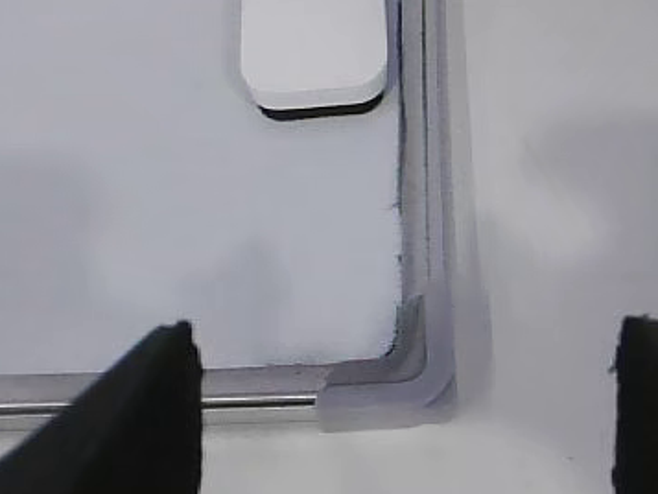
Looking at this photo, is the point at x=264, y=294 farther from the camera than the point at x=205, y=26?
no

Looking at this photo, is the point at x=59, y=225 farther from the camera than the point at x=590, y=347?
yes

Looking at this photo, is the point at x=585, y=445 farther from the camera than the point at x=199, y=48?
no

